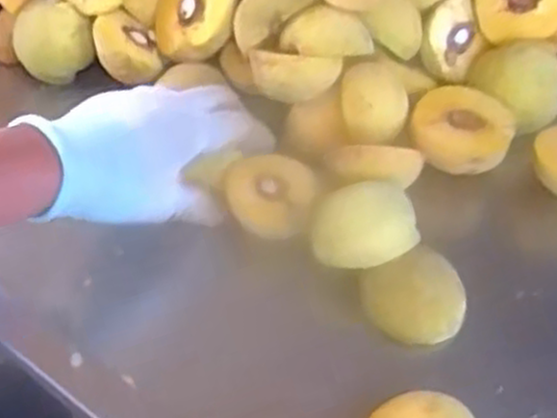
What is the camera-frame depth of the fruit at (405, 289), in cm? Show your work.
Opposite edges: (370, 322), (460, 278)
Real span parallel to the image plane ≈ 6.2 cm
Apparent span = √((460 - 370)² + (322 - 278)²) = 100 px
Focal length ≈ 770 px
Depth = focal length · real span / apparent span = 770 · 6.2 / 100 = 47.7 cm
